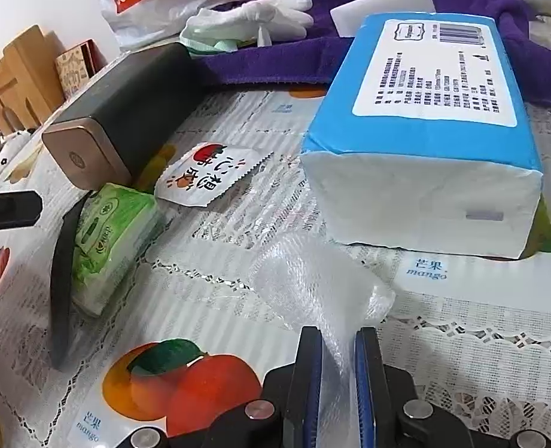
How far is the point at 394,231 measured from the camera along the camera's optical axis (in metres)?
0.148

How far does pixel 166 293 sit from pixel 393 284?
0.113 metres

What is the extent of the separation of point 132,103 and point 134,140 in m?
0.028

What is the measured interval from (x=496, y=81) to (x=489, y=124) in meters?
0.036

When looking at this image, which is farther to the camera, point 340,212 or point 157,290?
point 157,290

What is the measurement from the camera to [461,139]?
113 mm

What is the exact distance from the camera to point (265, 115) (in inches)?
10.62

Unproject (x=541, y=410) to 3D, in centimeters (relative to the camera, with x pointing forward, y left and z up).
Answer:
(9.3, -9.2, -6.7)

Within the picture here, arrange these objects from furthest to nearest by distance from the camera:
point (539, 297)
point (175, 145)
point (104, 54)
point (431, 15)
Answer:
point (104, 54) → point (175, 145) → point (431, 15) → point (539, 297)

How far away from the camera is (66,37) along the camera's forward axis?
82.4 centimetres

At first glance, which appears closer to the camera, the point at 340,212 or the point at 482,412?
the point at 482,412

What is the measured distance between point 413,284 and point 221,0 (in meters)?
0.526

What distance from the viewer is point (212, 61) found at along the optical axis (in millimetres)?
292

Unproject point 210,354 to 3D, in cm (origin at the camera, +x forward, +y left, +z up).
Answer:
(15.2, 3.0, -5.6)

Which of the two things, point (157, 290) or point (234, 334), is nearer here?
point (234, 334)

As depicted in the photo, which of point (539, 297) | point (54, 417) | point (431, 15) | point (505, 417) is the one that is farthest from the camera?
point (431, 15)

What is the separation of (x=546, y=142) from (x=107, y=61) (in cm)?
99.5

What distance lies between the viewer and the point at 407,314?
0.136 metres

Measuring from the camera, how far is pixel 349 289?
13.0cm

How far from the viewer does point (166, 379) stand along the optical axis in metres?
0.150

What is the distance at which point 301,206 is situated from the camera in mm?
196

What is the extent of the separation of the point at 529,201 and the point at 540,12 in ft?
1.298

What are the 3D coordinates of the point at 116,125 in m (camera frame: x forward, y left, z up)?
(0.237, 0.114, 0.069)
